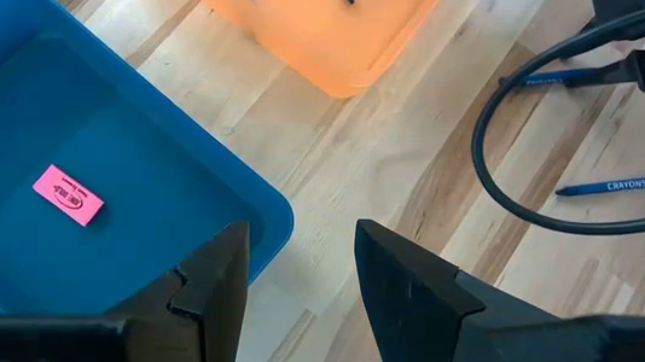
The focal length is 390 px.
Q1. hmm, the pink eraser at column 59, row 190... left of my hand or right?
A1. left

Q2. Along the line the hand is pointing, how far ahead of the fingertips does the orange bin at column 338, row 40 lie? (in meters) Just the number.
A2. 0.24

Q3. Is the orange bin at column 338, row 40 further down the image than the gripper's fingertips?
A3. no

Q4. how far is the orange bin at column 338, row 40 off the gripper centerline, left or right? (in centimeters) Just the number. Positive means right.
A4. +4

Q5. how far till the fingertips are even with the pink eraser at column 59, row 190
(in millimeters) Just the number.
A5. 155

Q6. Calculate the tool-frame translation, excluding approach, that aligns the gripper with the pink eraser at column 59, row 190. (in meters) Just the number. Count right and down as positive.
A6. -0.16, +0.05

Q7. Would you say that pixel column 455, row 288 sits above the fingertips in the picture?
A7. no

